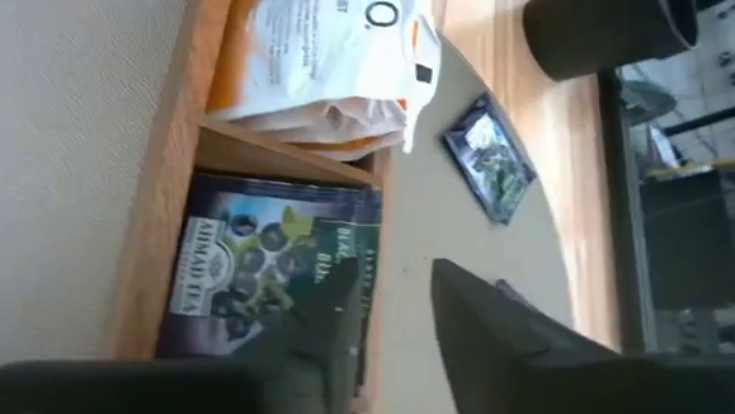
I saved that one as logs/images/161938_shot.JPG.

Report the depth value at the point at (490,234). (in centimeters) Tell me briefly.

27 cm or so.

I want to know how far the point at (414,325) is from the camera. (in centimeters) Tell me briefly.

Close to 22 cm.

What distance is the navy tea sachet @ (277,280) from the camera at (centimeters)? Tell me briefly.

14 cm, roughly.

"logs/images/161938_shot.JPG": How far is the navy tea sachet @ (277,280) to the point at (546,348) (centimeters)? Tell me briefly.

Somewhere around 9 cm.

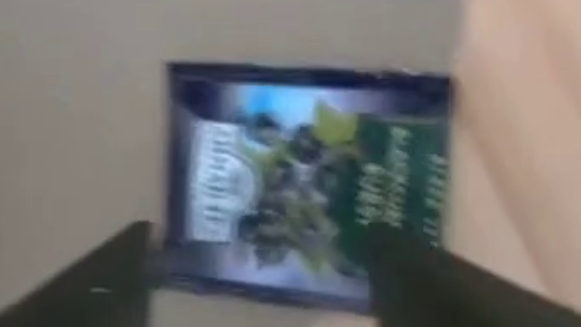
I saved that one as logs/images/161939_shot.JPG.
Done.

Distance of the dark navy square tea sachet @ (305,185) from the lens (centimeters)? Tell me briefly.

Maybe 16 cm.

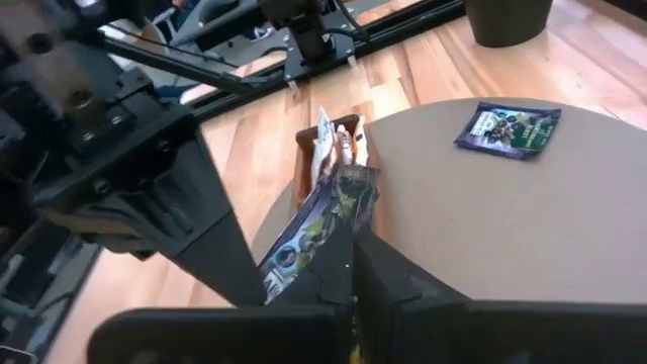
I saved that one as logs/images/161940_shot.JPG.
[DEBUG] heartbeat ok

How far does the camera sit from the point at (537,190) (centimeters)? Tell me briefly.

Estimated at 27 cm.

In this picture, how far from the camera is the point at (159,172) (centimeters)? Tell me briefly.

It's about 13 cm away.

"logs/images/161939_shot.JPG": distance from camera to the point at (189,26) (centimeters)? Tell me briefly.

16 cm or so.

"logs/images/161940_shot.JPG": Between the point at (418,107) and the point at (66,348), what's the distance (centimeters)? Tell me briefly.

Roughly 50 cm.

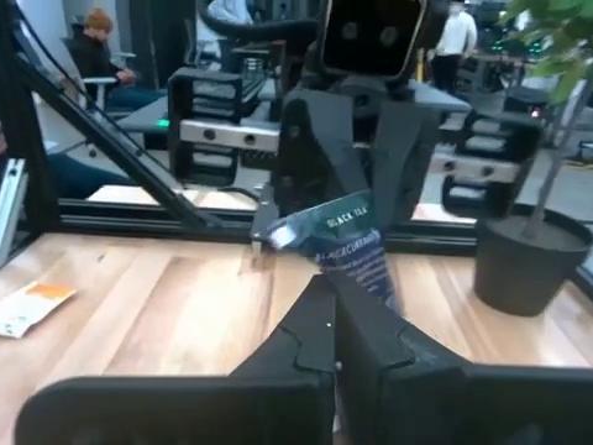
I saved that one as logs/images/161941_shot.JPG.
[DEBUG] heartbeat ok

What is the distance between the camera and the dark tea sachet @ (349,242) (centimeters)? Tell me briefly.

Estimated at 13 cm.

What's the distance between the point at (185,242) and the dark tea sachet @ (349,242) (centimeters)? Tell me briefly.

The distance is about 47 cm.

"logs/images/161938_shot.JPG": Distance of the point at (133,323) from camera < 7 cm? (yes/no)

No

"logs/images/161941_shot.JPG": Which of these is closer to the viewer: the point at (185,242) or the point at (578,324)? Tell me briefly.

Should be the point at (578,324).

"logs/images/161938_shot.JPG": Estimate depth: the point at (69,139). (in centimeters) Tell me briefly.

14 cm or so.

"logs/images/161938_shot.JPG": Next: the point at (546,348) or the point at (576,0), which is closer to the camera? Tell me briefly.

It looks like the point at (546,348) is nearer.

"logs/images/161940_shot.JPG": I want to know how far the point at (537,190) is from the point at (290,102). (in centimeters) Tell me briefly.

They're about 38 cm apart.

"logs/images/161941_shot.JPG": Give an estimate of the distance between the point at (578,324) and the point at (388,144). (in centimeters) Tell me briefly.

Just about 41 cm.

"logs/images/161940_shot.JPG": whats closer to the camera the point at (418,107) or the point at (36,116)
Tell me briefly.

The point at (36,116).

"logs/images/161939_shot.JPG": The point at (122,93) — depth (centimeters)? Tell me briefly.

It's 16 cm away.

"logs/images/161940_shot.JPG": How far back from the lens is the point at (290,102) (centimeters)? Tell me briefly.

54 cm, roughly.

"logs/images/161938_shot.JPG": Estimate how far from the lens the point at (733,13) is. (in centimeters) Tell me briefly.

The camera is 384 cm from the point at (733,13).

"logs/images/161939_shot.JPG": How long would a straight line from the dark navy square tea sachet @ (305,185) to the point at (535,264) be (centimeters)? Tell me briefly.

My estimate is 6 cm.

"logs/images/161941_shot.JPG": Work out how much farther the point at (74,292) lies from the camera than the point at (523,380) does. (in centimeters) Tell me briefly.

Roughly 41 cm.

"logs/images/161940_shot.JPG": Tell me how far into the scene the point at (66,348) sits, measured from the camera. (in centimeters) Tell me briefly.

Roughly 38 cm.

